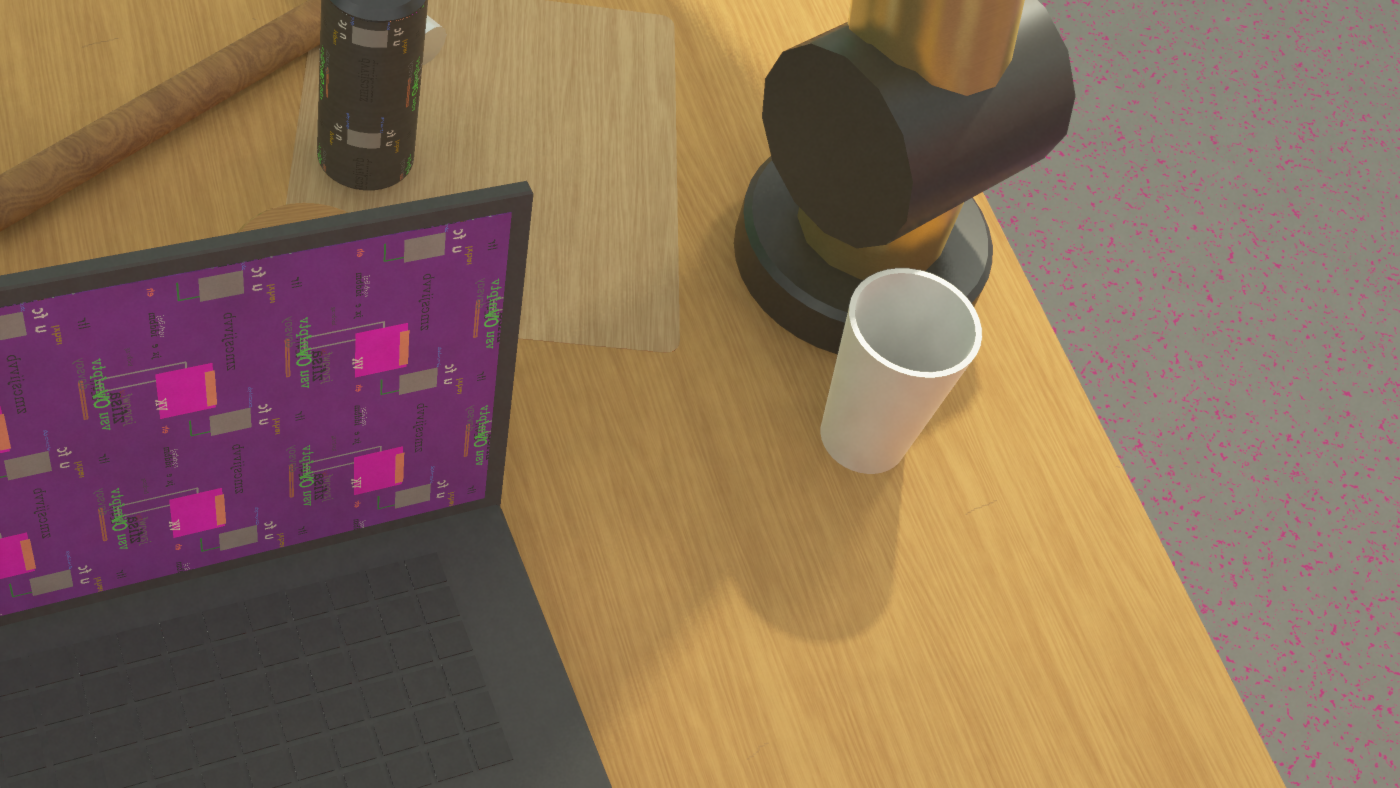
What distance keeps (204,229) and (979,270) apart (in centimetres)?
41.9

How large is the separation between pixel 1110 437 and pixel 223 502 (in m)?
1.308

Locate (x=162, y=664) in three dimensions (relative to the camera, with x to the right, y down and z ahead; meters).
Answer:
(-0.238, 0.120, 0.824)

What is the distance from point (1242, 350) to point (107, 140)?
142.4 cm

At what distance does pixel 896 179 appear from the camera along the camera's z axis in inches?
35.37

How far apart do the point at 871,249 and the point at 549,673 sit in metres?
0.289

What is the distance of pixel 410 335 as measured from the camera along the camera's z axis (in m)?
0.786

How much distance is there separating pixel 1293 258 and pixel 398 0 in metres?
1.503

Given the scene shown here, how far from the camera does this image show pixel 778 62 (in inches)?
36.63

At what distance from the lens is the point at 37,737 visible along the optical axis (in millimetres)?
794

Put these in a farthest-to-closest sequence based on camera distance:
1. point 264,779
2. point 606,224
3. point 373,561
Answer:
point 606,224
point 373,561
point 264,779

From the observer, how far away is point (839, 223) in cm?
95.0

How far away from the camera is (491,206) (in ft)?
2.456

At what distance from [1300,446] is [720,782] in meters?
1.315

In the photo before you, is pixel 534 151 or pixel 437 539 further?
pixel 534 151

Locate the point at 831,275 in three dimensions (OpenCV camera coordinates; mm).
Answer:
(71, -64, 1001)

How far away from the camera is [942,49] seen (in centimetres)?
87.9

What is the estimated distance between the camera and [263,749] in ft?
2.660

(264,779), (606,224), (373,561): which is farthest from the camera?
(606,224)

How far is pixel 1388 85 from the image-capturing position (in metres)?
2.381

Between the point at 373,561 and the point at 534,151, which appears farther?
the point at 534,151

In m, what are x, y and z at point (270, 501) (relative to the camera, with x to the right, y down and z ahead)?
(-0.192, 0.048, 0.832)
